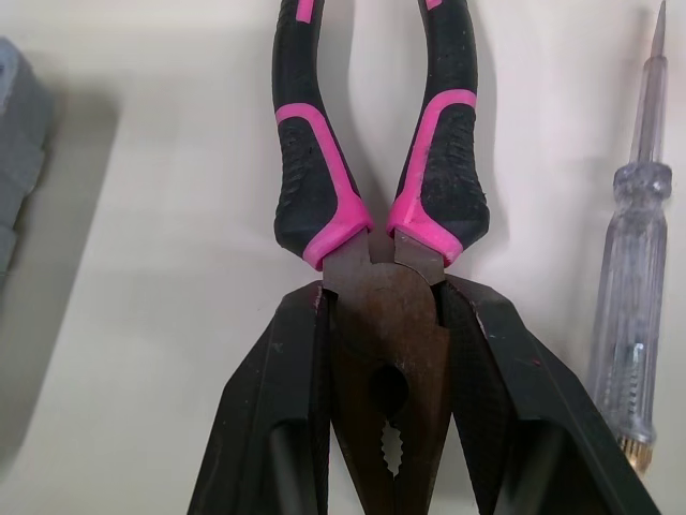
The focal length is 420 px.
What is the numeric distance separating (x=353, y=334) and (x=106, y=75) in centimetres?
11.5

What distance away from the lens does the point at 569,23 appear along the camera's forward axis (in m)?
0.12

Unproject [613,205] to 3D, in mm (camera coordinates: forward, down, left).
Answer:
(108, -13, -69)

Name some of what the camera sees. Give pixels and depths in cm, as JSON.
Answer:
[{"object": "pliers", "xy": [304, 162], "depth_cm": 9.8}]

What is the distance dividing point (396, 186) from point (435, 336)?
0.05 m

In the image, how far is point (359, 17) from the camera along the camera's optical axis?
0.13m

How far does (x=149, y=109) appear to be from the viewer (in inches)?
4.98

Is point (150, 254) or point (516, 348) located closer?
point (516, 348)

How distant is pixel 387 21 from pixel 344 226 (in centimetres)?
7.9

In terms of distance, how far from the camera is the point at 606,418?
0.08m

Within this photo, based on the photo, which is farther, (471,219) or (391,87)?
(391,87)

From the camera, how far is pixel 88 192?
0.12 meters

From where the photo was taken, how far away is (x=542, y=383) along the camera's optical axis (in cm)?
6.2

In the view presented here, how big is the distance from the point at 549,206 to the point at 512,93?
3.6cm

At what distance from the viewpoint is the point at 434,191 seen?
95 millimetres

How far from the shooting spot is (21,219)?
4.67 inches

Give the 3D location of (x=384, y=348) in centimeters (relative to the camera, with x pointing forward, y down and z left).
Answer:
(8.4, 1.8, -0.8)

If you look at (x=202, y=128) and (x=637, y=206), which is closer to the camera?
(x=637, y=206)
